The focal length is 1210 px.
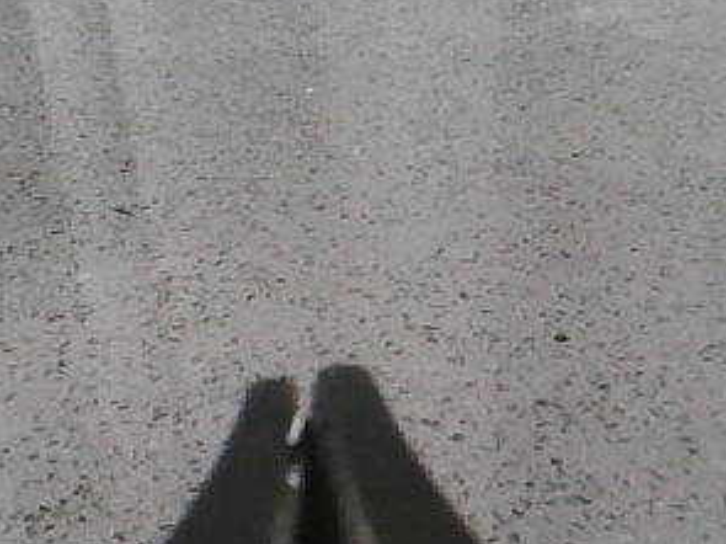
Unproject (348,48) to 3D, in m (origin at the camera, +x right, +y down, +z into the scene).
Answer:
(-0.005, -0.082, 0.438)

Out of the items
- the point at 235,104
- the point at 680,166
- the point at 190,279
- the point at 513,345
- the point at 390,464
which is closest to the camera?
the point at 390,464

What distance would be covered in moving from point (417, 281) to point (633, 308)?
0.169 ft

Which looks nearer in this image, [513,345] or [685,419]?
[685,419]

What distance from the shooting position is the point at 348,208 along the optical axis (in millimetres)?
334

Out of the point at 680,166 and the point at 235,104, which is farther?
the point at 235,104

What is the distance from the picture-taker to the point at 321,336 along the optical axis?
0.929ft

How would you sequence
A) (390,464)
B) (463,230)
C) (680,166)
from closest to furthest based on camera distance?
(390,464)
(463,230)
(680,166)

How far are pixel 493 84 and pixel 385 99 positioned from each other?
0.127ft

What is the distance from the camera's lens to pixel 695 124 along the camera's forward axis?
381 millimetres

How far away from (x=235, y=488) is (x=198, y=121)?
11.88 inches

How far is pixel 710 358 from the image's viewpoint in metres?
0.276

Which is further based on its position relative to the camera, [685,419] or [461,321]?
[461,321]

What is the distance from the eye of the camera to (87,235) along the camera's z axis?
321 mm

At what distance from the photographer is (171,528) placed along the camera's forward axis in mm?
231

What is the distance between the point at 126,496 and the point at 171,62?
224 millimetres

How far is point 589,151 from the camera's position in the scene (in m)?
0.364

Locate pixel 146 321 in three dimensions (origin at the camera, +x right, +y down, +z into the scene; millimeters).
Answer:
(-51, 12, 288)

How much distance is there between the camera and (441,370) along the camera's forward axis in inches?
10.69

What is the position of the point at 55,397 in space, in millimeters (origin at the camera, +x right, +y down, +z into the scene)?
(-66, 27, 263)

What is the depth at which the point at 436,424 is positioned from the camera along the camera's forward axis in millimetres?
256

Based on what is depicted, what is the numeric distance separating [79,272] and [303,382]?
7.5cm

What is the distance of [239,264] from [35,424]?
7.4cm
